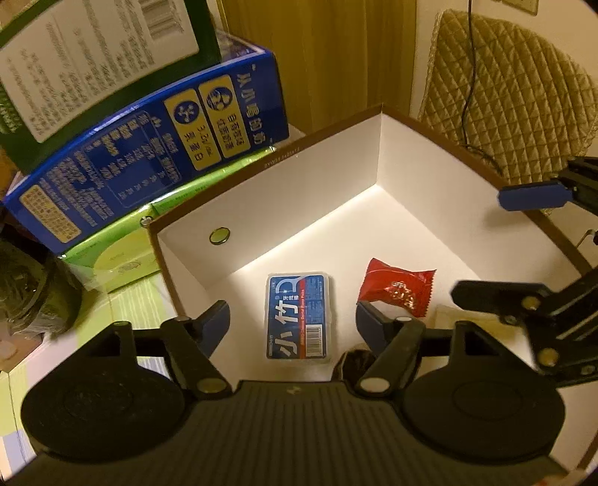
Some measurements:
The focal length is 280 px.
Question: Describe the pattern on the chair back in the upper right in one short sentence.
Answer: It has a quilted pattern of diamond shapes.

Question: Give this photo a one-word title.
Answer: Gripper

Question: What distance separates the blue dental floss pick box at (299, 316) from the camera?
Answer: Approx. 227 mm

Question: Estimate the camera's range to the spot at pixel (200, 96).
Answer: Approx. 189 mm

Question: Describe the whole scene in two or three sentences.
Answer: A black gripper reaches over an open white box with brown edges, which holds a small blue package, a shiny red packet and a few other items. Stacked cartons in green and blue stand to the left on a patterned cloth. A quilted chair back and a wooden panel are visible in the background.

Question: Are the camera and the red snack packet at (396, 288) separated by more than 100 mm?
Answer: Yes

